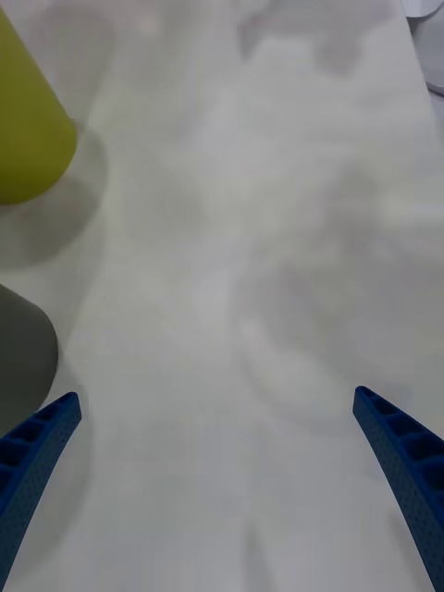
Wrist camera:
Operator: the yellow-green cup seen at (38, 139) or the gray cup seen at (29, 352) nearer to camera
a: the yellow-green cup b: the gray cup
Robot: b
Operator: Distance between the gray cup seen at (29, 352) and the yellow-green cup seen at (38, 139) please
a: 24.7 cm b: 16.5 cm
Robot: a
